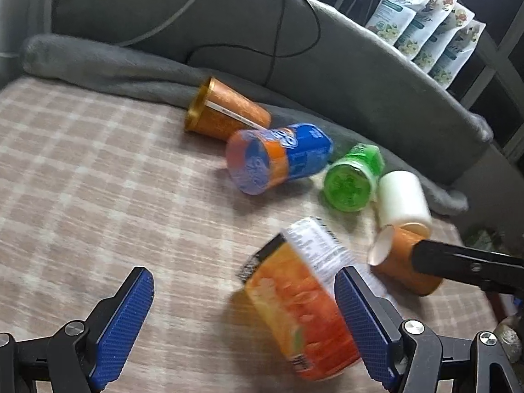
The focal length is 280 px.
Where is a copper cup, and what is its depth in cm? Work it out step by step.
Location: (217, 112)
Edges: (217, 138), (240, 94)
Size in the image = √((240 - 217)² + (138 - 94)²) = 50 px
True size ≈ 5.6 cm
Distance from the camera = focal length · true size / size in the image = 280 · 5.6 / 50 = 31.4 cm
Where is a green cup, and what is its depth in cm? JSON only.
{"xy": [350, 181], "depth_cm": 31.9}
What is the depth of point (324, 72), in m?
0.360
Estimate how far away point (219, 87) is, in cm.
29.0
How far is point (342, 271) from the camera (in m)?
0.112
